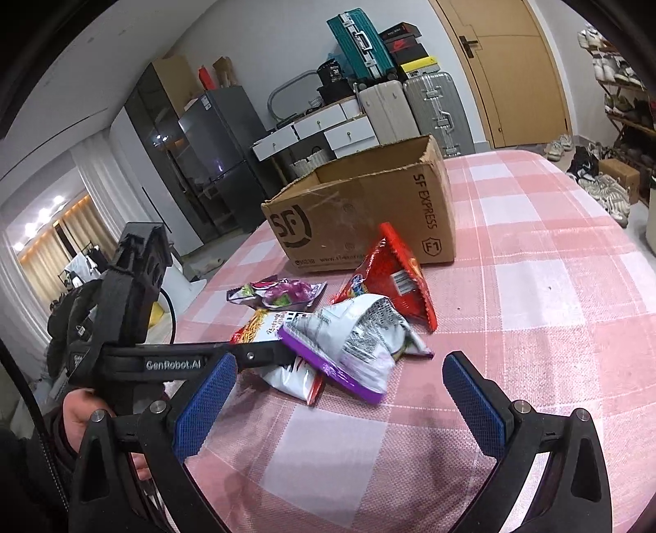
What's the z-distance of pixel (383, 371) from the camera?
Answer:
It's about 16.1 cm away.
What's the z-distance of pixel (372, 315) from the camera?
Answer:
It's about 17.8 cm away.
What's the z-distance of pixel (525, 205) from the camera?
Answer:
It's about 26.9 cm away.
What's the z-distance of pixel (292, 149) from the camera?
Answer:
It's about 210.3 cm away.
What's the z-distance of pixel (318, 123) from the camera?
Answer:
It's about 174.1 cm away.
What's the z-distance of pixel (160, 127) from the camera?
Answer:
It's about 204.9 cm away.
